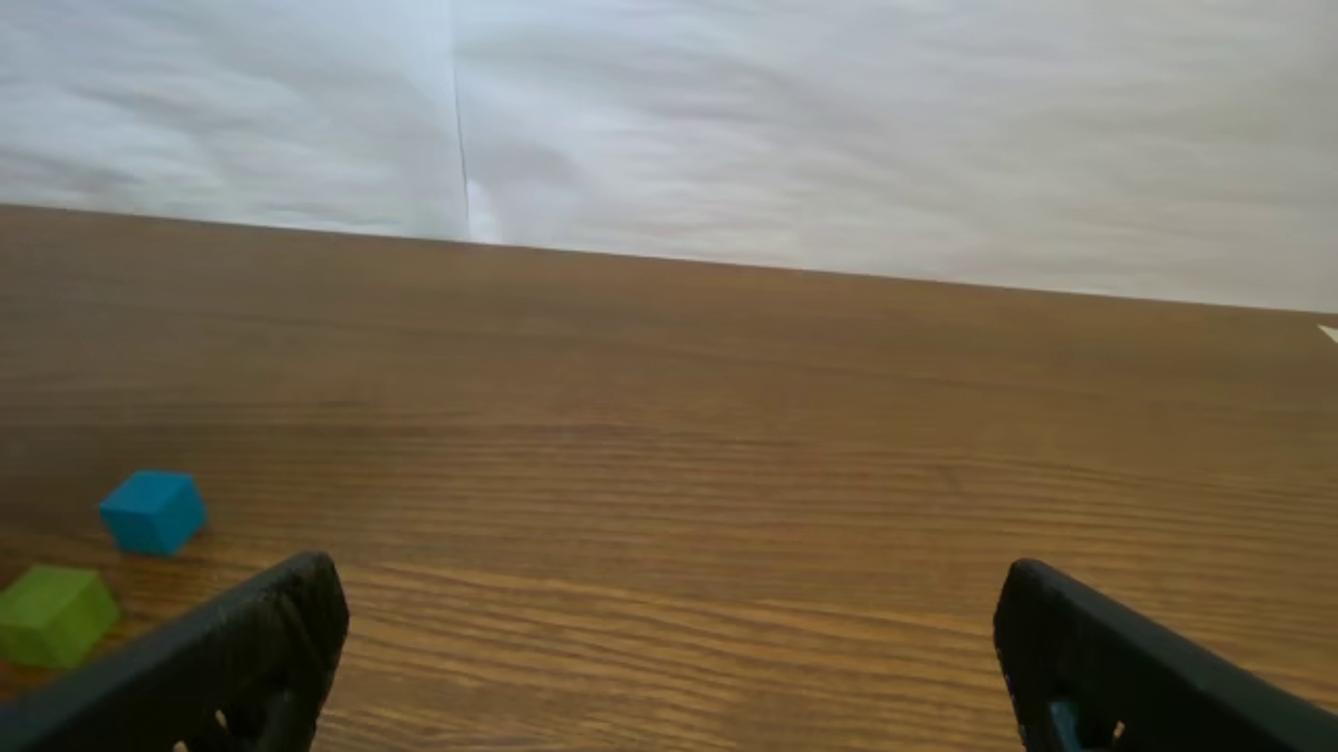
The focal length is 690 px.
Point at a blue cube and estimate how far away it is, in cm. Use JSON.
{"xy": [153, 512], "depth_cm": 30.4}
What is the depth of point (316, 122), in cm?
60.0
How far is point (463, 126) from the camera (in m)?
0.59
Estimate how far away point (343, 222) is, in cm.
65.0
